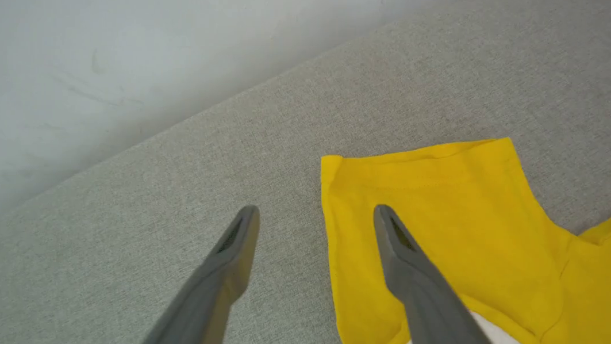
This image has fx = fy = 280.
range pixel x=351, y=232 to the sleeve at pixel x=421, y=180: 6 centimeters
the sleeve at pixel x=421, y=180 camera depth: 19 centimeters
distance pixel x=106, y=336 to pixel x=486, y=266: 25 centimeters
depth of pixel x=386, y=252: 8 centimeters
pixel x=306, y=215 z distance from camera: 20 centimeters
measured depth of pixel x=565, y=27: 21 centimeters
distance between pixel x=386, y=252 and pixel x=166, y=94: 34 centimeters
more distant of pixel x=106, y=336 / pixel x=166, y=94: pixel x=166, y=94
